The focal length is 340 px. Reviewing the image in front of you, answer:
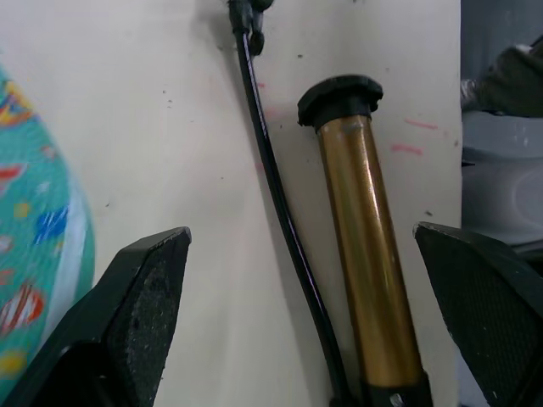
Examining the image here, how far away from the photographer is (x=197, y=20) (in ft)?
0.643

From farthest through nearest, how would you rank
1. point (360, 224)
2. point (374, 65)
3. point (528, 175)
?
point (528, 175), point (374, 65), point (360, 224)

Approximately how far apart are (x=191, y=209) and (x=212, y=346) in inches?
2.58

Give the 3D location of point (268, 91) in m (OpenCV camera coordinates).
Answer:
(-0.001, -0.063, 0.191)

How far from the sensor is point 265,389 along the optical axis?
151 mm

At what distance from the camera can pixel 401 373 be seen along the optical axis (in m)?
0.143

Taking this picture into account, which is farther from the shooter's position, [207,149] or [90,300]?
[207,149]

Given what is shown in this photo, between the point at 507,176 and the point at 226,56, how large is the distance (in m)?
0.281

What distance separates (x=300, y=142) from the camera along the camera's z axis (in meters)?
0.186

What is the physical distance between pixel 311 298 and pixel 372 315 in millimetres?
29

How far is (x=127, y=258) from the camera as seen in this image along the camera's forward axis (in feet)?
0.238

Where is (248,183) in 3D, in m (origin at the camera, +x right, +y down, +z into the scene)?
(-0.012, -0.010, 0.174)

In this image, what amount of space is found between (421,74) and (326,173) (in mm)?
103

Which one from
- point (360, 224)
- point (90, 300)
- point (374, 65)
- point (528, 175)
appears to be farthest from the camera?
point (528, 175)

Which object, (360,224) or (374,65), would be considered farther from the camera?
(374,65)

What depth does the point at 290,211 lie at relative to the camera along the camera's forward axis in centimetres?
17.4

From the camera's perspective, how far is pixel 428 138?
0.199 meters

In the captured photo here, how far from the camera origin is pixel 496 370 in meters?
0.067

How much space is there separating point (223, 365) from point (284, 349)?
1.14 inches

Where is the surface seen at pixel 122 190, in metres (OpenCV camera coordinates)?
(-0.073, -0.006, 0.164)

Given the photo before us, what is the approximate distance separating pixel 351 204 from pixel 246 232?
0.053 m

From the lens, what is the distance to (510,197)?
305 mm

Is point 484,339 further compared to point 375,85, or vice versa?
point 375,85
